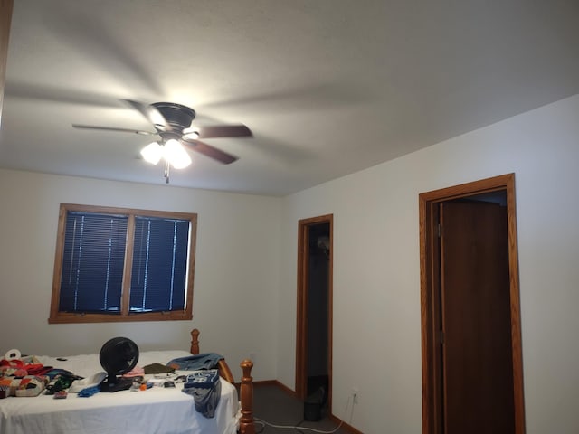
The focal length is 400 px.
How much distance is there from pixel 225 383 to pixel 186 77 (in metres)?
2.29

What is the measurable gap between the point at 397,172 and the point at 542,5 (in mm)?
2108

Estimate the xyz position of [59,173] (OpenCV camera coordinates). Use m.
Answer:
(-2.61, -0.50, 4.54)

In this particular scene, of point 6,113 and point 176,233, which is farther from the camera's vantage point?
point 176,233

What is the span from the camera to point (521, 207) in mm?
2439

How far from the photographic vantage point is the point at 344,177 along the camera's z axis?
4.34 m

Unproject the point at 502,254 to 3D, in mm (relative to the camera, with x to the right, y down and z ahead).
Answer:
(1777, 313, 3336)

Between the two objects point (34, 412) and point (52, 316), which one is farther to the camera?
point (52, 316)

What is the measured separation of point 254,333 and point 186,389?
2.61m

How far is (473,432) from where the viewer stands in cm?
309

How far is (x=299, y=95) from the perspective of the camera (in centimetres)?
231

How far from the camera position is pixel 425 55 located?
73.0 inches

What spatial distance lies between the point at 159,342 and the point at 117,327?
0.53 metres

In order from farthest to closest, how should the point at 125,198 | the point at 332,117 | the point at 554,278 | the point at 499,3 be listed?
the point at 125,198
the point at 332,117
the point at 554,278
the point at 499,3

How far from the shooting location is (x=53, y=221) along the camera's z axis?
15.0 ft

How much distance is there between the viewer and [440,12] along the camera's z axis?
1.54 m

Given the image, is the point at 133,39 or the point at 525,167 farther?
the point at 525,167

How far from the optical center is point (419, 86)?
2.16m

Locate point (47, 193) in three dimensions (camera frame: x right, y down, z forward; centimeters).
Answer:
(-278, -28, 459)

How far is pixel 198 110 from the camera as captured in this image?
8.41 ft

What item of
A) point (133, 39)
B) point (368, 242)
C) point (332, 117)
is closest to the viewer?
point (133, 39)

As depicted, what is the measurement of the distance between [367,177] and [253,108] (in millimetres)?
1773

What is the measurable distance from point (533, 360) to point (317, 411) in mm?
2488
